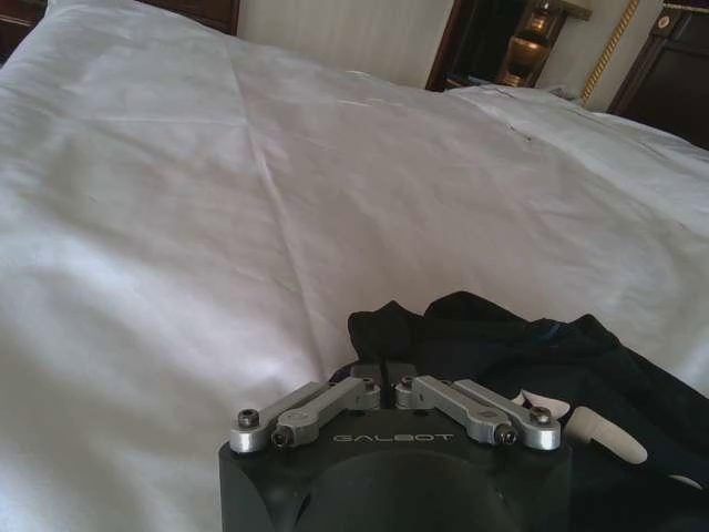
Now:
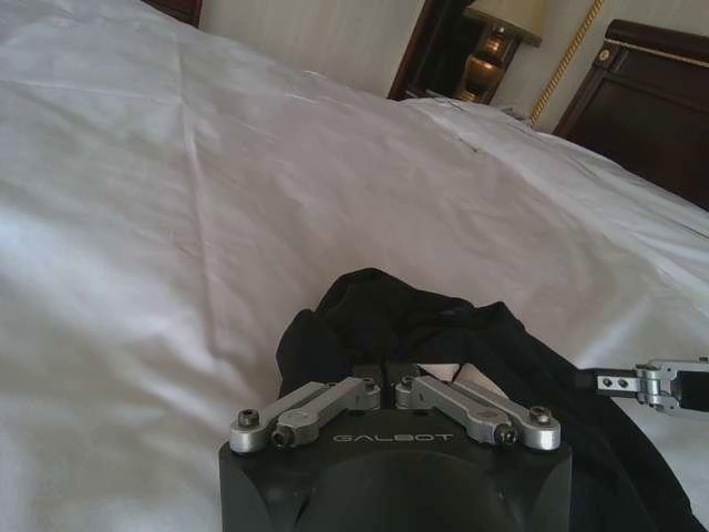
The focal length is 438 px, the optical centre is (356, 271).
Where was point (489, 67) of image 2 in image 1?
[533, 46]
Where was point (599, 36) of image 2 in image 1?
[656, 2]
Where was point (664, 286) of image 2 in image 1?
out of view
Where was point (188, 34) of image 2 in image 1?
[237, 48]
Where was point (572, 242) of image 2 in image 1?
[649, 234]
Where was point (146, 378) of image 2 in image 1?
hidden
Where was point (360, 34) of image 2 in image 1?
[395, 25]
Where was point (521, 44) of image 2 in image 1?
[568, 19]
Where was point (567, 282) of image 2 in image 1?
[653, 281]
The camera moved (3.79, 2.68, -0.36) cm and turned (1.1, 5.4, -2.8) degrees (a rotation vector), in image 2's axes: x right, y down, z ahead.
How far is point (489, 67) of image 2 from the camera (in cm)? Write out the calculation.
In image 1: (533, 46)
Lens distortion: small
Corrected for the turn = (533, 46) rotated by (-1.1, -5.4, 2.8) degrees = (495, 71)
Parallax in x = 495 − 489 = 6 px, too small to triangulate
Depth ≈ 227.4 cm
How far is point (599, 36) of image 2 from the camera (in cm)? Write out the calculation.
In image 1: (656, 2)
Lens distortion: small
Corrected for the turn = (656, 2) rotated by (-1.1, -5.4, 2.8) degrees = (608, 41)
Parallax in x = 608 − 599 = 9 px, too small to triangulate
Depth ≈ 201.4 cm
